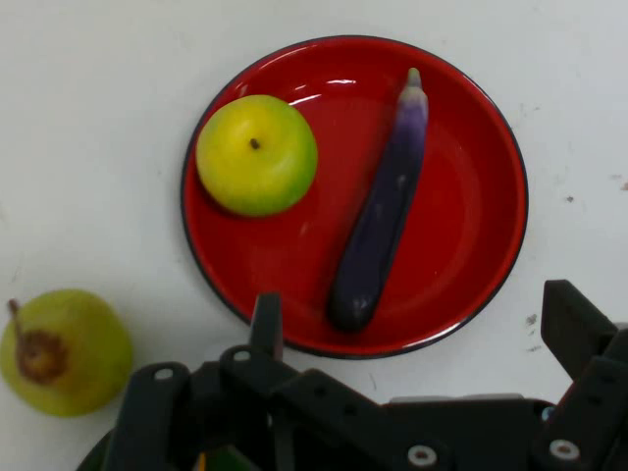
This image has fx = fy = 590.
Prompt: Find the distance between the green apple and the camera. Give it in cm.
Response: 38.7 centimeters

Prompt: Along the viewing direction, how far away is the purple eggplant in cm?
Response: 40.0 centimeters

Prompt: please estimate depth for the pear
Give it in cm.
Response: 32.6 centimeters

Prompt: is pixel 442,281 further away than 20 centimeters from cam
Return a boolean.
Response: True

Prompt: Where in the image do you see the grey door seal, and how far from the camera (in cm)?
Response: I can't spot any grey door seal.

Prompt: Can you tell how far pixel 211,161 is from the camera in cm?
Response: 38.9 centimeters

